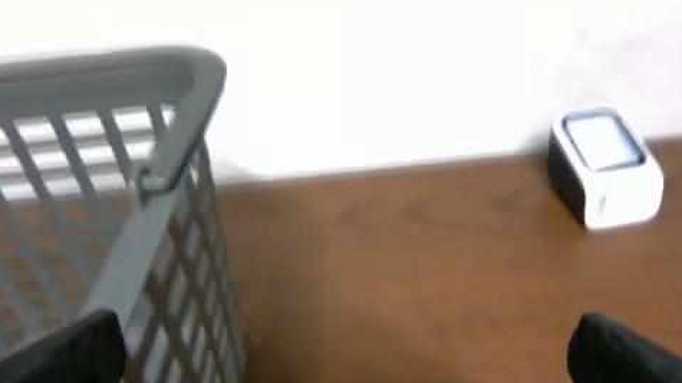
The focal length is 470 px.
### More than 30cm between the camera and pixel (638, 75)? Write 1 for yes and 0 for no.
1

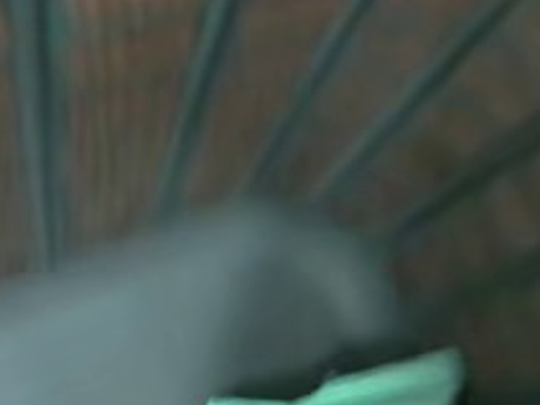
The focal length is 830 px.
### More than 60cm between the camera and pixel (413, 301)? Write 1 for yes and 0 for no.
0

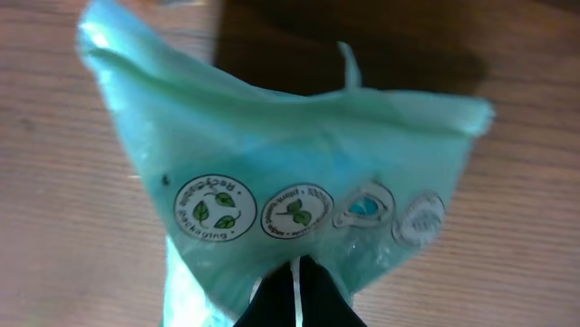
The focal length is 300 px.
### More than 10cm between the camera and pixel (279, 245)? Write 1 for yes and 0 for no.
0

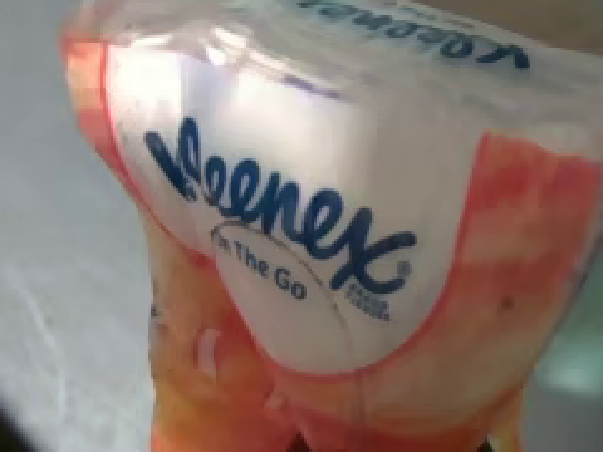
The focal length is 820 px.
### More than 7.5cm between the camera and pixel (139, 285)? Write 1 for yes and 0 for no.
1

